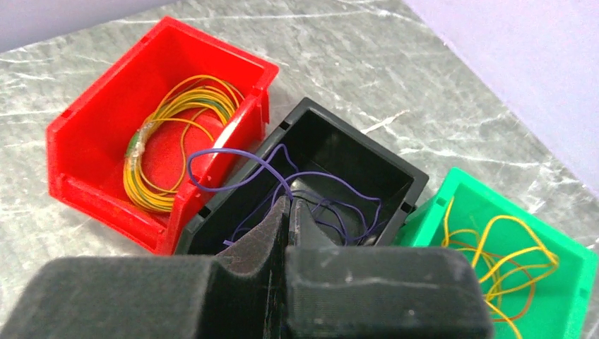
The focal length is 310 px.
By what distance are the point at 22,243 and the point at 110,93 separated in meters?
0.15

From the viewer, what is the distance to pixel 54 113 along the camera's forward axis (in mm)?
313

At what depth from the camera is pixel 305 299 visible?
0.102 feet

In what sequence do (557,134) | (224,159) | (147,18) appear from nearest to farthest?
1. (224,159)
2. (557,134)
3. (147,18)

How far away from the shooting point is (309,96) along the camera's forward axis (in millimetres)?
354

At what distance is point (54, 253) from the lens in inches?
10.22

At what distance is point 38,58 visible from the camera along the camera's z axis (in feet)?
1.11

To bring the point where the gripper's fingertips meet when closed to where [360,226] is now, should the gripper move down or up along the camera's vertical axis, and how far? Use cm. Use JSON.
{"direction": "down", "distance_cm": 3.7}

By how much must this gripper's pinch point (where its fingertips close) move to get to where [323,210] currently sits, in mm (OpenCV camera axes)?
(24, 22, 146)

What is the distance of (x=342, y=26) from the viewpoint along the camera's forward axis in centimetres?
40.7

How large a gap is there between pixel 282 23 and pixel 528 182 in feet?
1.14

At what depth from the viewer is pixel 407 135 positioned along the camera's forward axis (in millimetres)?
345

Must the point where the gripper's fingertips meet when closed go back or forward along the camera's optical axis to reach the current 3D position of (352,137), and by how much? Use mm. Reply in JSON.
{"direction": "forward", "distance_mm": 95}

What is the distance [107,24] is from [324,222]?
354mm

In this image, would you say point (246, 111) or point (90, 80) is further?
point (90, 80)

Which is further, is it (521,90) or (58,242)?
(521,90)

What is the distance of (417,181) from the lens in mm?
234

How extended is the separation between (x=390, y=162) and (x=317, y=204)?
8.9cm

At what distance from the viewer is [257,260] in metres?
0.07

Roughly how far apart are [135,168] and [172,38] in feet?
0.41

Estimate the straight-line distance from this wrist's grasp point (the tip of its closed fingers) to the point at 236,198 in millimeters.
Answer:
91

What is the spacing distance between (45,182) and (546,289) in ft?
1.44

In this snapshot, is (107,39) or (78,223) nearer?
(78,223)

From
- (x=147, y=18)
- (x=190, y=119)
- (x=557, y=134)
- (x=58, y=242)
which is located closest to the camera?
(x=58, y=242)

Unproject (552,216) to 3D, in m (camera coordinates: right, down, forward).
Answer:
(0.262, 0.051, 0.321)

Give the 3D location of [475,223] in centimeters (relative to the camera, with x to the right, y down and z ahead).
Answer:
(14.6, 4.8, 26.1)

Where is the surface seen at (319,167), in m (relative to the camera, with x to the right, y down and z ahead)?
(0.015, 0.000, 0.306)
